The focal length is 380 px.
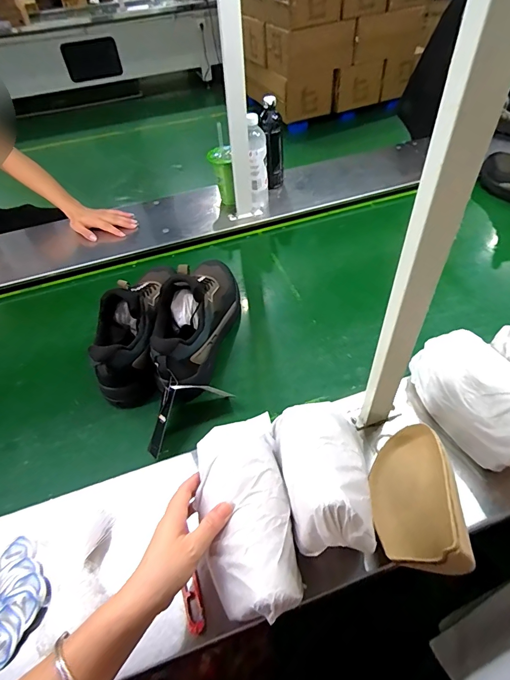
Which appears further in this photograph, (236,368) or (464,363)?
(236,368)

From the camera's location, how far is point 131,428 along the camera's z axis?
645 millimetres

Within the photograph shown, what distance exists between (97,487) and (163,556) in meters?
0.241

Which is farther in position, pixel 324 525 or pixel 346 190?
pixel 346 190

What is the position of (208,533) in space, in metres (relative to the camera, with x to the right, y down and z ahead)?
(-0.047, 0.197, 0.385)

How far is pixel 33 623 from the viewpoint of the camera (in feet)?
1.452

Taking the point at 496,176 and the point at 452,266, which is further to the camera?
the point at 496,176

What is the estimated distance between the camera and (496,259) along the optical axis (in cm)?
86.1

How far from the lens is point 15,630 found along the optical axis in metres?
0.438

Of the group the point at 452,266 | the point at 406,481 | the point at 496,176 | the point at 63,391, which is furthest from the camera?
the point at 496,176

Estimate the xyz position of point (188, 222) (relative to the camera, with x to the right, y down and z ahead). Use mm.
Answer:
(-175, -310, 994)

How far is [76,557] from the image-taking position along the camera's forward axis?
0.471m

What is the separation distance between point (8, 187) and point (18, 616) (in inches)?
53.63

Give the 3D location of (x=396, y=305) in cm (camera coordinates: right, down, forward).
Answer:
(15.1, -3.7, 40.5)

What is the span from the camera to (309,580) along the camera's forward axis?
0.484 metres

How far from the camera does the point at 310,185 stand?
1.077 metres

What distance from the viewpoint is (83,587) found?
432 mm

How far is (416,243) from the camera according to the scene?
1.130ft

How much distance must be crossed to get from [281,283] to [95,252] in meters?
0.490

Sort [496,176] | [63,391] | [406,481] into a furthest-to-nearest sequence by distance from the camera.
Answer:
[496,176]
[63,391]
[406,481]

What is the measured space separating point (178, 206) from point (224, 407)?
2.066 ft

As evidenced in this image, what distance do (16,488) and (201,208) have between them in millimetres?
760

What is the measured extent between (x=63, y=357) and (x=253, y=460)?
494mm
